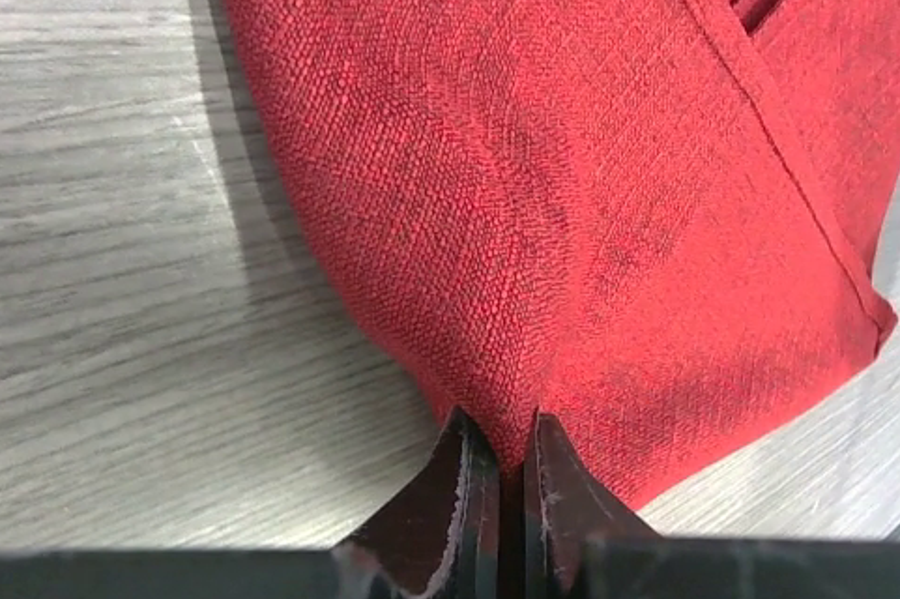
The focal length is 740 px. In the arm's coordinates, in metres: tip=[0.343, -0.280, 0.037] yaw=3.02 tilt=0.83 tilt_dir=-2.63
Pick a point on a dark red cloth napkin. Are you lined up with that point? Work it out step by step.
Dark red cloth napkin: at (586, 124)
Going straight down, the gripper lands at: (441, 384)
Offset right in the image ≈ 0.035 m
Offset up in the image ≈ 0.054 m
Image right, in the arm's axes = (cos(yaw), sin(yaw)) = (cos(3.02), sin(3.02)) = (-0.993, 0.121)
Image up, in the arm's axes = (-sin(yaw), cos(yaw)) = (-0.121, -0.993)
Move = offset right × image right + offset up × image up = 0.035 × (-0.993, 0.121) + 0.054 × (-0.121, -0.993) = (-0.041, -0.049) m
Target = tip + move = (0.343, -0.280) + (-0.041, -0.049) = (0.302, -0.329) m
Distance to move = √((-0.041)² + (-0.049)²) = 0.064 m
Lined up (within 0.02 m)? 0.064 ≥ 0.02, so no
